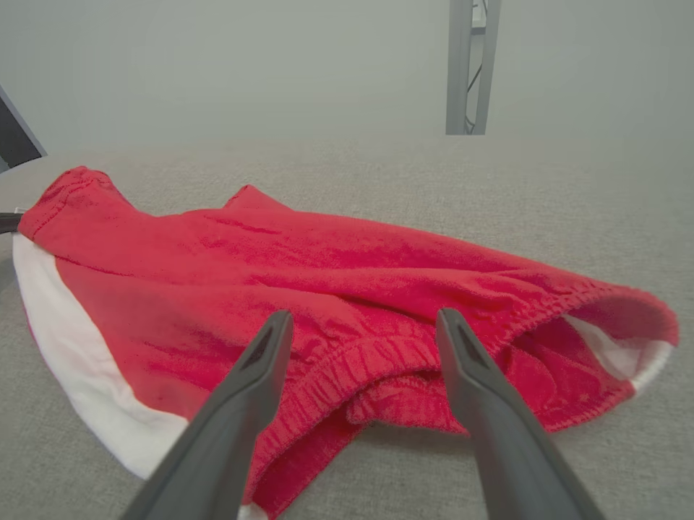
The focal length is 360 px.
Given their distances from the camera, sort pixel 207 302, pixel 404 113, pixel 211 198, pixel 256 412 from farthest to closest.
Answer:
1. pixel 404 113
2. pixel 211 198
3. pixel 207 302
4. pixel 256 412

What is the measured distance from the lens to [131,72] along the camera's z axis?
0.725 metres

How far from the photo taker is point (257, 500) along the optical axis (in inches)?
4.99

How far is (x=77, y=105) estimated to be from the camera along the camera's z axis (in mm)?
803

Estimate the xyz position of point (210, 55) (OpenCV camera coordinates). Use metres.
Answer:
(-0.247, -0.366, 0.672)

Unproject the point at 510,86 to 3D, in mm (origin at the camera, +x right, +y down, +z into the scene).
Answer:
(264, -283, 591)

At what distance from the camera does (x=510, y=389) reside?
0.073m

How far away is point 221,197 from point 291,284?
0.578 feet

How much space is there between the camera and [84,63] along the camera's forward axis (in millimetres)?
735

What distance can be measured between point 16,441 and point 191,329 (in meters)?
0.110

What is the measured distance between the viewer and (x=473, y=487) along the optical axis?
0.410 ft

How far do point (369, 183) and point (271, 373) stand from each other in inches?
9.34

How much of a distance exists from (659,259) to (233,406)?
0.234 meters

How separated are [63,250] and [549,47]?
2.149ft

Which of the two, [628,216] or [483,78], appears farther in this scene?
[483,78]

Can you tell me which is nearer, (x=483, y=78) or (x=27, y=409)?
(x=27, y=409)

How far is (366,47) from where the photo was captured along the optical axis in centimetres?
60.5

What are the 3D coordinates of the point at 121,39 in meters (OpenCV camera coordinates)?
(-0.416, -0.407, 0.687)

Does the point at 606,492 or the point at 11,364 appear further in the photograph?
the point at 11,364

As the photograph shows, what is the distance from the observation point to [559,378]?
0.453ft

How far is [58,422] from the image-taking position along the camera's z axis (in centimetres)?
17.2

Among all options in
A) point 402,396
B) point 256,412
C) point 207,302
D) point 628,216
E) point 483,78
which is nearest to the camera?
point 256,412

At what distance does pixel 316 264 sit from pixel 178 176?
0.819ft
